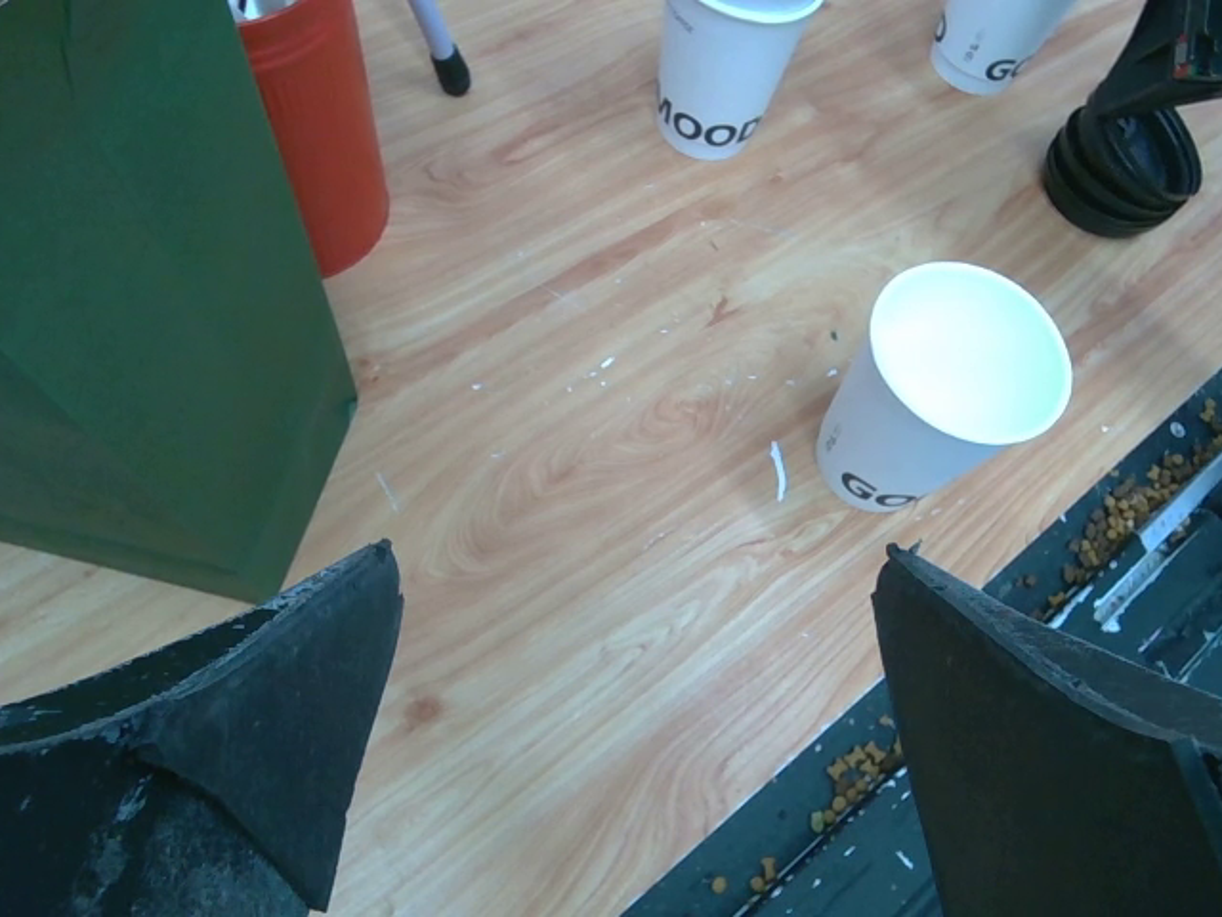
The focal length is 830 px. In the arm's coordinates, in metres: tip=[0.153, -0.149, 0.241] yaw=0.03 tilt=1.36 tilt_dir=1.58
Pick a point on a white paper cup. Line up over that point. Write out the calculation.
White paper cup: at (959, 381)
Where the gripper would land: (566, 745)
Offset right in the image ~ 0.152 m
Offset up in the image ~ 0.137 m
Image right, in the arm's axes = (cos(yaw), sin(yaw)) = (cos(0.03), sin(0.03)) = (1.000, 0.030)
Image up, in the arm's axes = (-sin(yaw), cos(yaw)) = (-0.030, 1.000)
Move = offset right * image right + offset up * image up = 0.152 * (1.000, 0.030) + 0.137 * (-0.030, 1.000) = (0.148, 0.142) m
New position = tip + move = (0.153, -0.149) + (0.148, 0.142) = (0.301, -0.007) m
Length of the move = sqrt(0.148**2 + 0.142**2) = 0.205 m
Lined up to begin with (within 0.02 m)? 0.205 >= 0.02, so no
